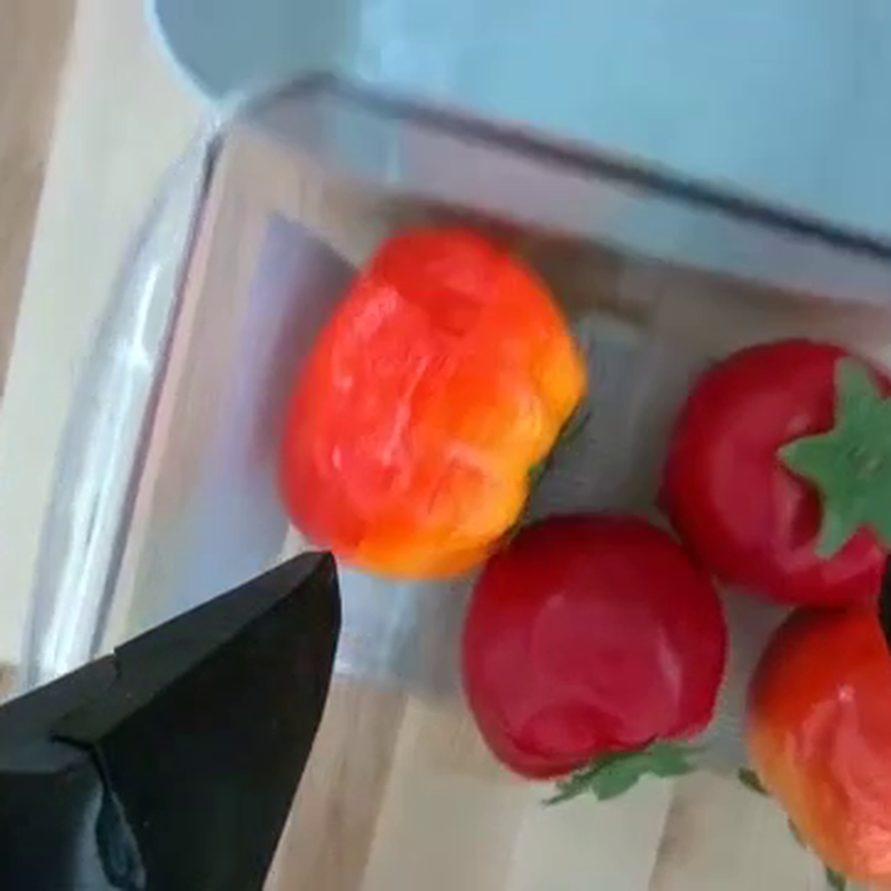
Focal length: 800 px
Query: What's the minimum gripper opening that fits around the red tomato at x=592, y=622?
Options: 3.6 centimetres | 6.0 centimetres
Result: 6.0 centimetres
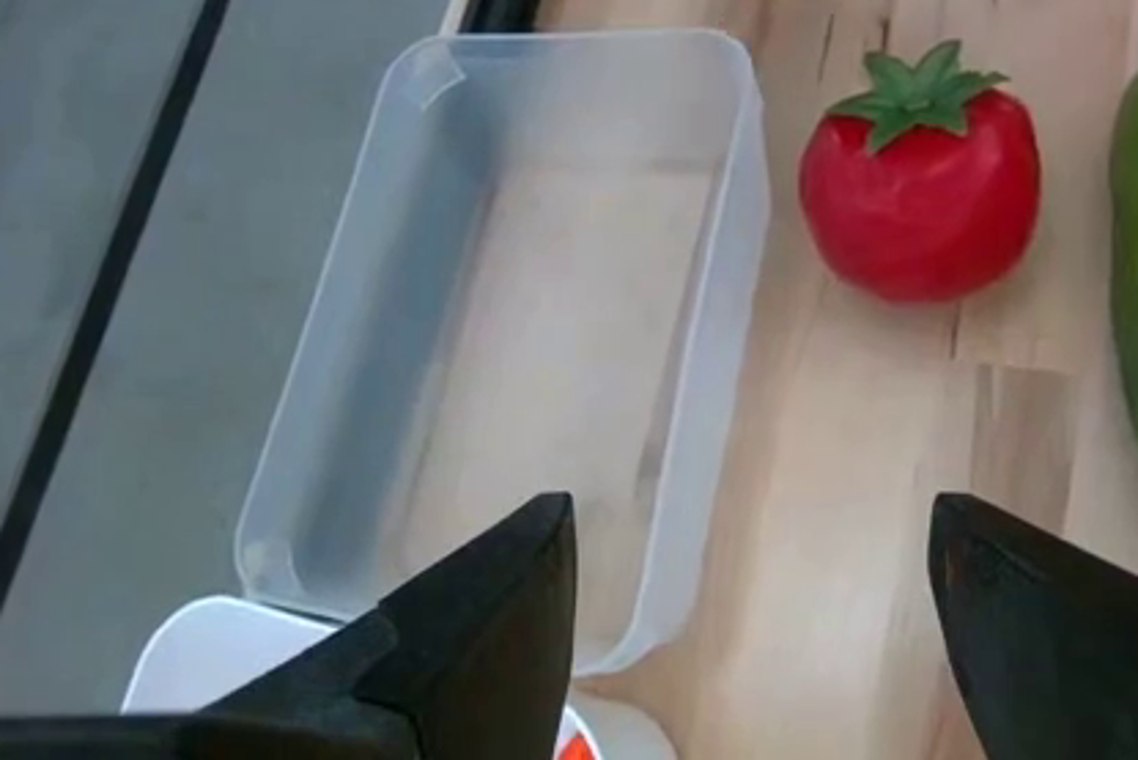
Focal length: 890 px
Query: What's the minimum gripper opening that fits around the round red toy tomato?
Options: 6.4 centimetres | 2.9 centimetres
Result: 6.4 centimetres
